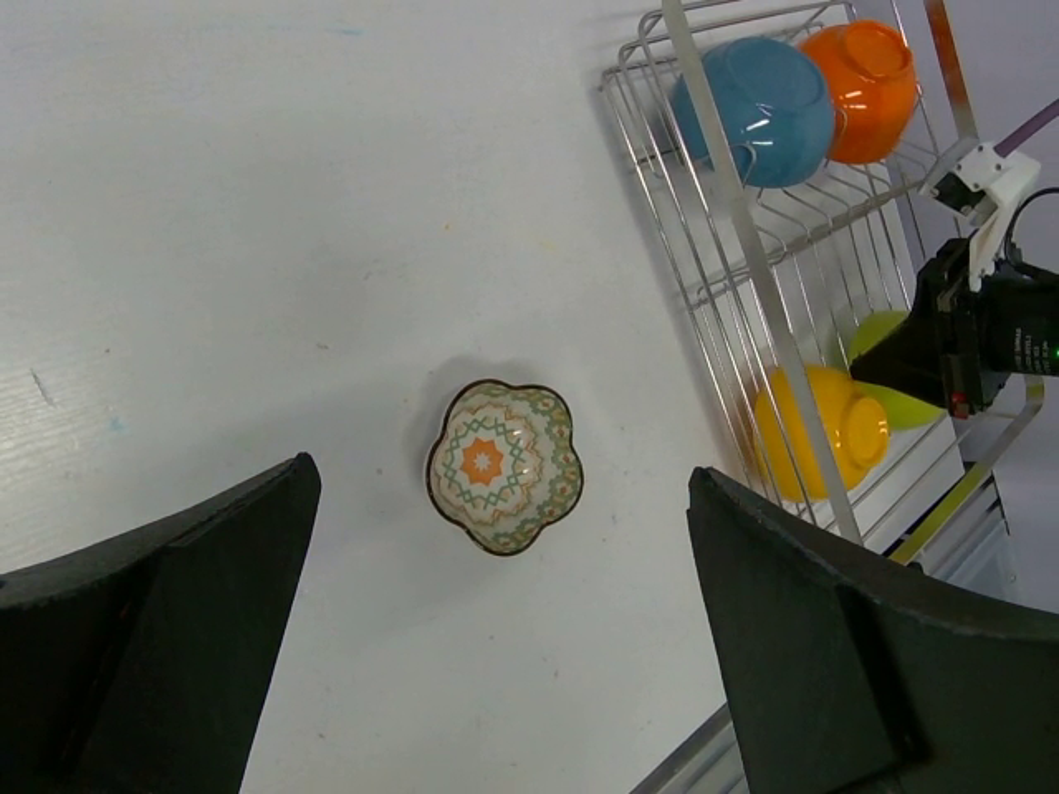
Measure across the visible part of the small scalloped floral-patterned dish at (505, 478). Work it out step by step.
True span ≈ 9.7 cm
Edges: (476, 543), (542, 385)
Span in pixels = √((542 - 476)² + (543 - 385)²) = 171 px
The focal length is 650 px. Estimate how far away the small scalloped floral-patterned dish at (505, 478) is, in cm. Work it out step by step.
Depth = focal length × true span / span in pixels = 650 × 9.7 / 171 = 36.9 cm
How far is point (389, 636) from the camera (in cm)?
36.2
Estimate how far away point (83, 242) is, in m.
0.295
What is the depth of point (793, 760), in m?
0.089
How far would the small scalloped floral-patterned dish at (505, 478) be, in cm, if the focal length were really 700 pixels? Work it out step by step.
Depth = focal length × true span / span in pixels = 700 × 9.7 / 171 = 39.7 cm
